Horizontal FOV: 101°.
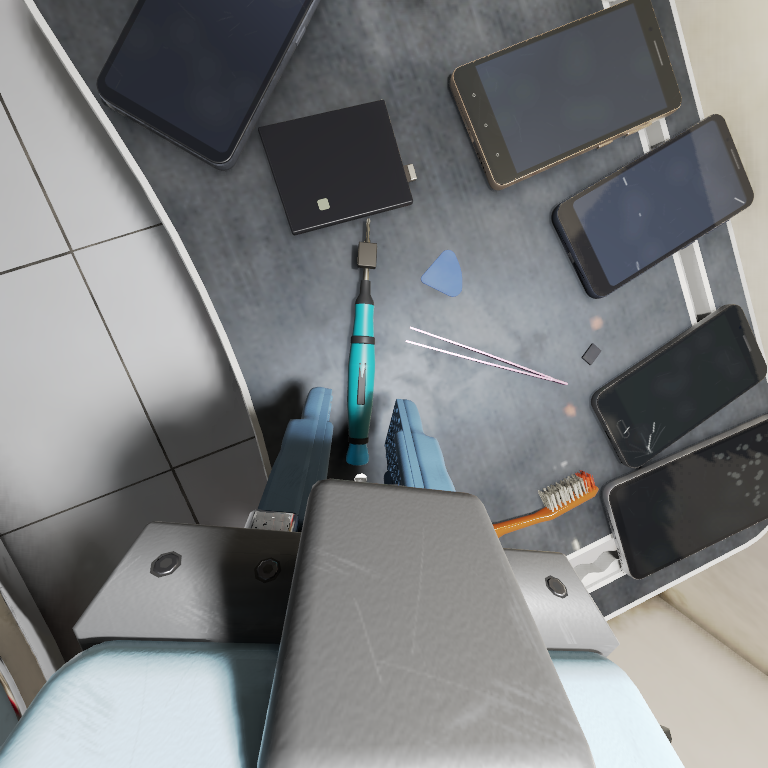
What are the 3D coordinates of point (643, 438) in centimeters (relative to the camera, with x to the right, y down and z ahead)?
(18.8, 3.9, 22.7)

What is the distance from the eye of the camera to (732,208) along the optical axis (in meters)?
0.22

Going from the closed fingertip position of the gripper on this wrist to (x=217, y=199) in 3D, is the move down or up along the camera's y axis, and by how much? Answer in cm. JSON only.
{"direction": "up", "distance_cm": 12.6}

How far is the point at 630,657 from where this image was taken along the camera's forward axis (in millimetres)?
451

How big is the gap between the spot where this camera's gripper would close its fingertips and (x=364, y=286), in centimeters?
8.3

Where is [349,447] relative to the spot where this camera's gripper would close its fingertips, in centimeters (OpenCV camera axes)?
(-1.0, 2.3, 4.0)

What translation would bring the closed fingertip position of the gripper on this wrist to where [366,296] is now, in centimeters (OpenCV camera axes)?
(0.1, -7.0, 3.3)

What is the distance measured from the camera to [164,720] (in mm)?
40

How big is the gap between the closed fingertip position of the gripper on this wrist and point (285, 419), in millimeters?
67

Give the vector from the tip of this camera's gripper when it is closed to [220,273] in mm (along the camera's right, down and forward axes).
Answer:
(-87, -83, 32)

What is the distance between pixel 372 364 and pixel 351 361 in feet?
0.04

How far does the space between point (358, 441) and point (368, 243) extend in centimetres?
11.9

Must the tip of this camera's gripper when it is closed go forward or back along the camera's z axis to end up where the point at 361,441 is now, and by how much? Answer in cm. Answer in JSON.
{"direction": "forward", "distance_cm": 3.6}

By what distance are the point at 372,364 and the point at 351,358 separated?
13mm

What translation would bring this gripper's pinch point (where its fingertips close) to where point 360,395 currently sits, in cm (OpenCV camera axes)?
(-0.2, -1.0, 3.2)

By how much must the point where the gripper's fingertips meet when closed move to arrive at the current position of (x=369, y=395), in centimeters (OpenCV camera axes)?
(0.3, -1.0, 3.5)

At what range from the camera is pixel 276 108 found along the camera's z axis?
188 millimetres

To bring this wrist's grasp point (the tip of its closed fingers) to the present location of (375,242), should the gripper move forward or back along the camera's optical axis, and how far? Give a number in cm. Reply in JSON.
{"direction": "forward", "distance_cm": 4.3}

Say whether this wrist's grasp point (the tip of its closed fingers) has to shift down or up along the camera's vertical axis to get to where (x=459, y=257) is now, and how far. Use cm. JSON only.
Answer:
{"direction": "up", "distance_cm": 10.1}

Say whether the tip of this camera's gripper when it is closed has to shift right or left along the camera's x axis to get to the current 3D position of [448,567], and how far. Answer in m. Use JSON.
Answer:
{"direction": "right", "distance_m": 0.021}
